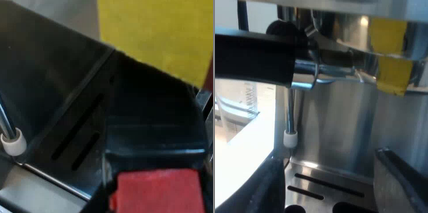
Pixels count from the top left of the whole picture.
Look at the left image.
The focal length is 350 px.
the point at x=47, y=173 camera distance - 24 centimeters
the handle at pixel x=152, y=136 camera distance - 9 centimeters
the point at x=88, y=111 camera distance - 27 centimeters
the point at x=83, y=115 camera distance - 27 centimeters
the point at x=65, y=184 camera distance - 24 centimeters
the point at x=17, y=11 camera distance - 18 centimeters
